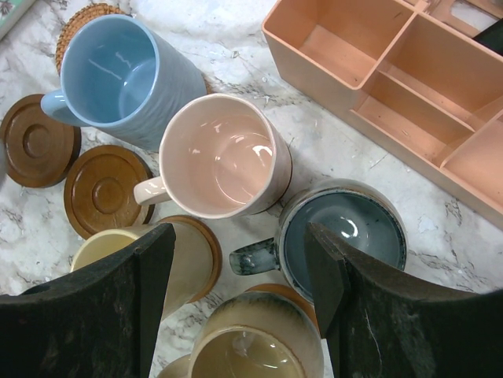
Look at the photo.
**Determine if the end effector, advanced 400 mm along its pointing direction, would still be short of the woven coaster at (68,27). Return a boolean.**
False

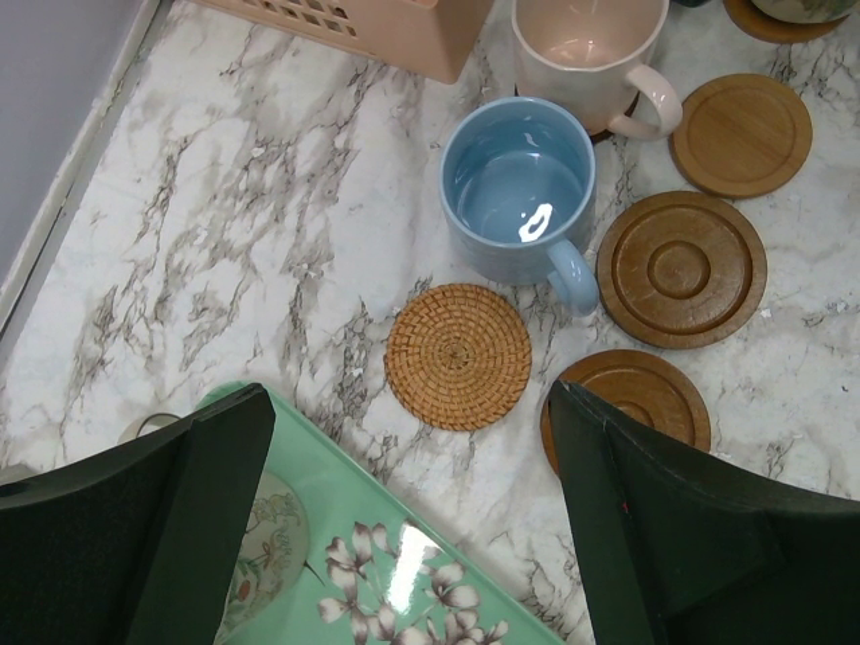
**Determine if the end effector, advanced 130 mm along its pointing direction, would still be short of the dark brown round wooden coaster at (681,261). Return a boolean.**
True

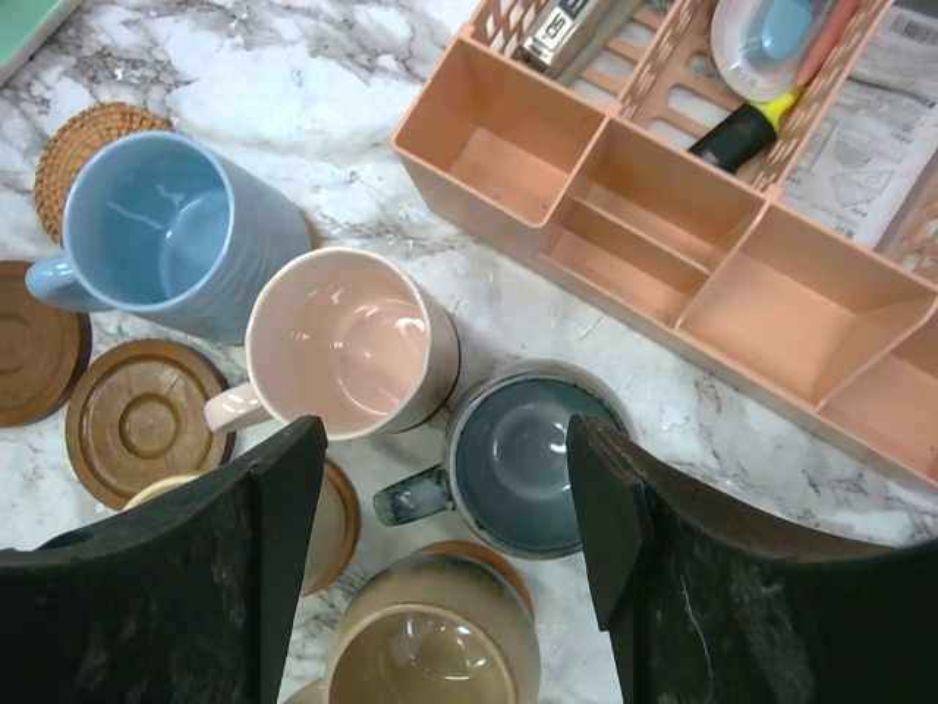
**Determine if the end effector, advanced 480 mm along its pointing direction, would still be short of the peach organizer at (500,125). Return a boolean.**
False

